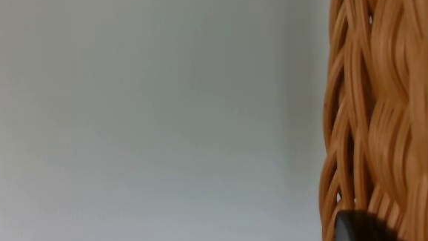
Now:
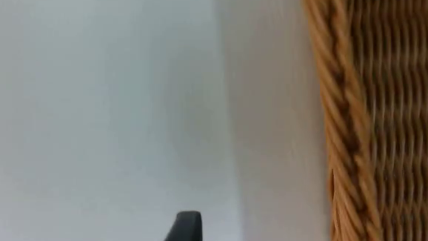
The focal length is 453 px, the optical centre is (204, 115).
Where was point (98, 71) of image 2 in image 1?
out of view
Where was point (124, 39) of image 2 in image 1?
out of view
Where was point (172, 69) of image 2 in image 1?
out of view
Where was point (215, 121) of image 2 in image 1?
out of view
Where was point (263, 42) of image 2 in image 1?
out of view
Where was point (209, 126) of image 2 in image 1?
out of view
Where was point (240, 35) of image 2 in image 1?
out of view
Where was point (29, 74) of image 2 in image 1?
out of view
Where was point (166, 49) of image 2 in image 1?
out of view
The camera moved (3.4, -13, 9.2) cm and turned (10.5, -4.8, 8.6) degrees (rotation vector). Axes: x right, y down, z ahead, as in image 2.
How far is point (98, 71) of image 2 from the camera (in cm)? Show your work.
Match in image 1: out of view, so can't triangulate
Depth by eye ≈ 23.6 cm
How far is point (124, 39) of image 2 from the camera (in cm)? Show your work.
Match in image 1: out of view, so can't triangulate
Depth by eye ≈ 24.0 cm
